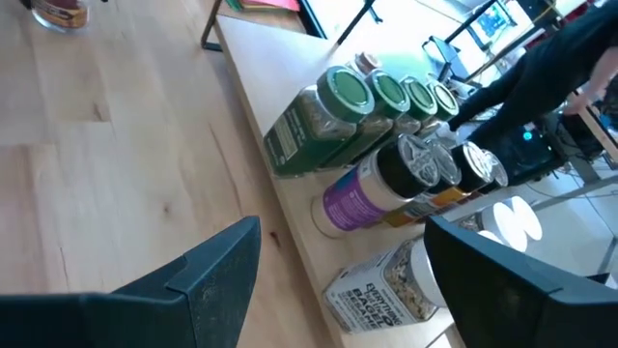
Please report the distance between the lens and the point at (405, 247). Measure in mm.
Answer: Approx. 219 millimetres
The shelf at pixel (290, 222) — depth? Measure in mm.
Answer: Approx. 285 millimetres
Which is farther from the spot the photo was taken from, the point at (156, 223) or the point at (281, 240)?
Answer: The point at (281, 240)
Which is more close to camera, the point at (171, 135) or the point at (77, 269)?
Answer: The point at (77, 269)
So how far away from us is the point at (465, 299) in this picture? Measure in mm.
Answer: Approx. 82 millimetres
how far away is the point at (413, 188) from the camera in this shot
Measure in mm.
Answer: Approx. 222 millimetres
